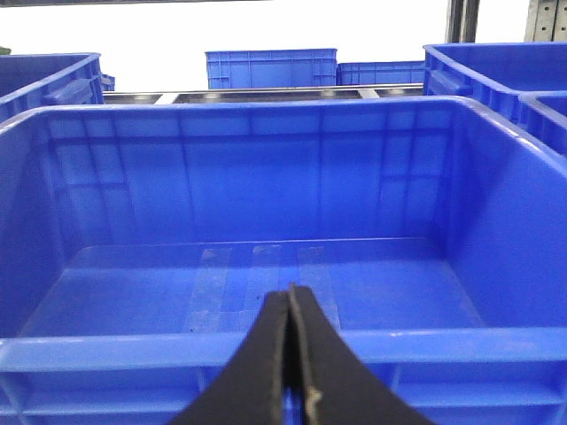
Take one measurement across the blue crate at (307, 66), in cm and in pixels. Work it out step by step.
True size: about 36.6 cm
Edge pixels: (208, 70), (336, 67)
Size in pixels = sqrt((336 - 208)^2 + (70 - 67)^2) = 128 px
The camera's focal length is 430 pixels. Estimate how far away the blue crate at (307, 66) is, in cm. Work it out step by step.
Depth = focal length * true size / size in pixels = 430 * 36.6 / 128 = 123.0 cm
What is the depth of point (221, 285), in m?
0.42
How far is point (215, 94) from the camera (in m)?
1.01
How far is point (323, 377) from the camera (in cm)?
7.4
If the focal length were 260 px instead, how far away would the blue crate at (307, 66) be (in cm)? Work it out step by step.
Depth = focal length * true size / size in pixels = 260 * 36.6 / 128 = 74.3 cm
